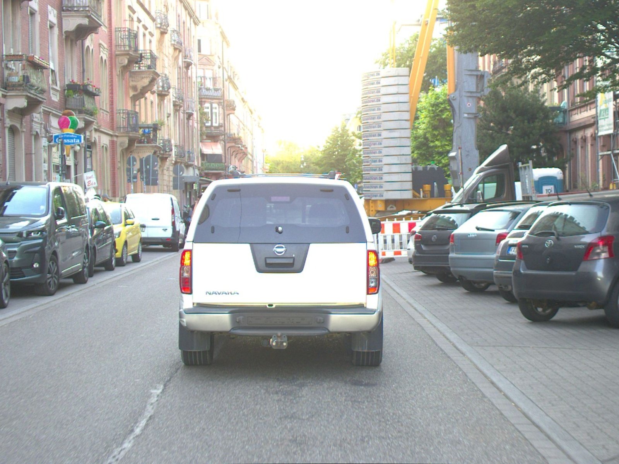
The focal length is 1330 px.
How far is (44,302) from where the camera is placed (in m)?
19.5

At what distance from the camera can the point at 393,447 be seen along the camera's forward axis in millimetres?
8385

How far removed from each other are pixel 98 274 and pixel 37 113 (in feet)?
49.7

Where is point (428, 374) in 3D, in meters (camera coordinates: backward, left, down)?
(-11.78, -1.06, 1.26)

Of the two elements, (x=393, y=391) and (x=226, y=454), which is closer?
(x=226, y=454)

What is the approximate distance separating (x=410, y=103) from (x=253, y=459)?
3374cm

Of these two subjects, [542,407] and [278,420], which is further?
[542,407]

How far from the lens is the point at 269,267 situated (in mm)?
11088

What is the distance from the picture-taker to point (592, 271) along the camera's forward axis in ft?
49.4

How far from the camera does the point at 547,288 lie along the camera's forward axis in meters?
15.5

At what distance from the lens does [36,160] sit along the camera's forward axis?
38694mm

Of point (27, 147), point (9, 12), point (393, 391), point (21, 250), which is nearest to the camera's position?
point (393, 391)

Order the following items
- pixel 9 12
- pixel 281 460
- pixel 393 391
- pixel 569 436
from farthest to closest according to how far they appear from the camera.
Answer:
1. pixel 9 12
2. pixel 393 391
3. pixel 569 436
4. pixel 281 460

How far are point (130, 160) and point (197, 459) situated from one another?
165 feet

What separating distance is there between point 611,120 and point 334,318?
1686 inches

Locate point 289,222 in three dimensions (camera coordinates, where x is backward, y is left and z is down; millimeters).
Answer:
(-12610, 186, -94)

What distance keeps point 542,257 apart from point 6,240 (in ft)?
25.4

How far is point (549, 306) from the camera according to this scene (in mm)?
16148

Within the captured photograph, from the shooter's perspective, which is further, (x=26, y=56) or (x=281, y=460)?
(x=26, y=56)

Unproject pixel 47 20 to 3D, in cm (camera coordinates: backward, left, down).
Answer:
(-4128, 815, -654)

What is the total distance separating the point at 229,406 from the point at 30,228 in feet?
37.7

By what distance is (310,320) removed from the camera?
36.4 ft

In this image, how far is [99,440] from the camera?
8.58 m
